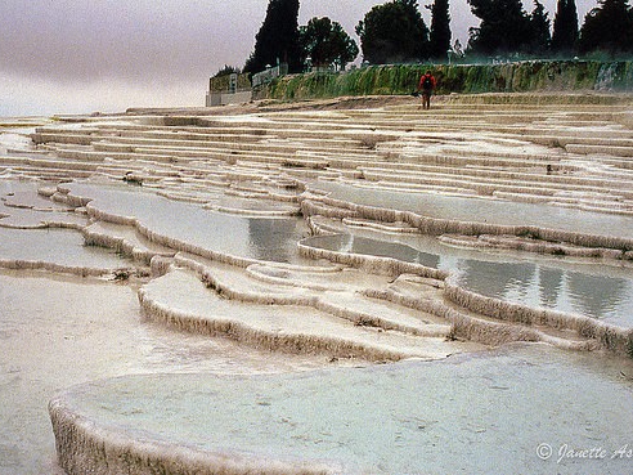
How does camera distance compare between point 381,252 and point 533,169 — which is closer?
point 381,252

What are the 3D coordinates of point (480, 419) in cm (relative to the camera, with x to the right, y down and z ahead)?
(61, 68, 320)

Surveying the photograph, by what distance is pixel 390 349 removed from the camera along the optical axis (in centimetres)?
443

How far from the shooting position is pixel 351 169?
38.6 ft

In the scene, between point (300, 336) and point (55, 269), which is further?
point (55, 269)

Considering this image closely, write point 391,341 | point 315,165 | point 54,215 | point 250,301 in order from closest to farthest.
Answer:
point 391,341
point 250,301
point 54,215
point 315,165

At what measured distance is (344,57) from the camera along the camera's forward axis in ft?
116

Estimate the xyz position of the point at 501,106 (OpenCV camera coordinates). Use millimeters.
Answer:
(3530, -2511, 16436)

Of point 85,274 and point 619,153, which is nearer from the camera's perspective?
point 85,274

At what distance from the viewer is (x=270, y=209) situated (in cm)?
928

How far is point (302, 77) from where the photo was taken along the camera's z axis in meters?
28.0

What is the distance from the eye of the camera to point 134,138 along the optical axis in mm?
16188

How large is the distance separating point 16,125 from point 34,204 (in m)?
13.5

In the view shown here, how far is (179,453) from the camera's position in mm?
2770

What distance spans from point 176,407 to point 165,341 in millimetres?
1816

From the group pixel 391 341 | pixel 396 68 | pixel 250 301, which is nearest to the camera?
pixel 391 341

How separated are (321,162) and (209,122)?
6.13 metres

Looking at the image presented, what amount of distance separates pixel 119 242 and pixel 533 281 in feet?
13.1

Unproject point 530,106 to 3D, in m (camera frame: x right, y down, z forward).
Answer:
(4.02, -2.46, 16.14)

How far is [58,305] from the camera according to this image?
6.04 meters

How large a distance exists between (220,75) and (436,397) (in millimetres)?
33581

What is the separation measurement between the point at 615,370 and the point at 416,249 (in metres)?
3.00

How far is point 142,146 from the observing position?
1537 cm
